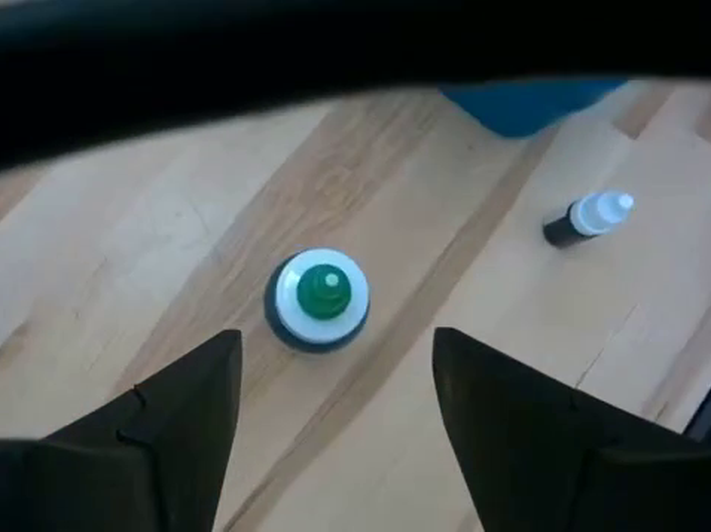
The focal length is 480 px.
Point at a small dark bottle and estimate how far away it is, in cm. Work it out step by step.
Position in the image: (588, 219)
Opposite edges: (581, 197), (595, 235)
Size in pixels = √((595 - 581)² + (235 - 197)²) = 40 px
Physical size ≈ 1.8 cm
Distance = focal length × physical size / size in pixels = 480 × 1.8 / 40 = 21.6 cm
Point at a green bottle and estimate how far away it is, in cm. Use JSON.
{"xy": [320, 299], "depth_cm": 13.6}
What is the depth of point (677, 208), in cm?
24.6
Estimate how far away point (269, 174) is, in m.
0.25
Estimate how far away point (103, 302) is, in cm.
23.5
